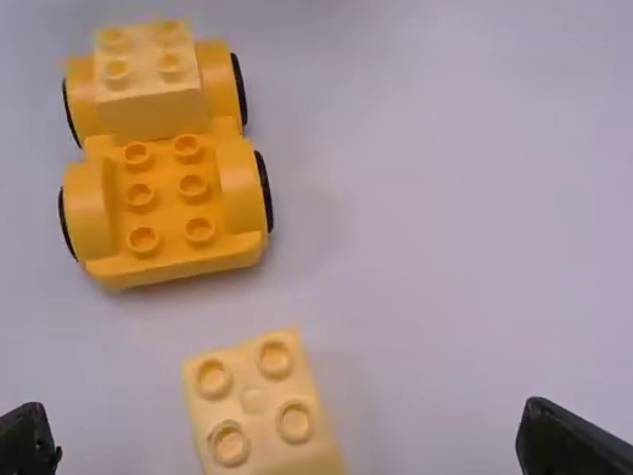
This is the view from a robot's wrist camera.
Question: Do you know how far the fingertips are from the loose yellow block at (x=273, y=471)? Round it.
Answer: 2 cm

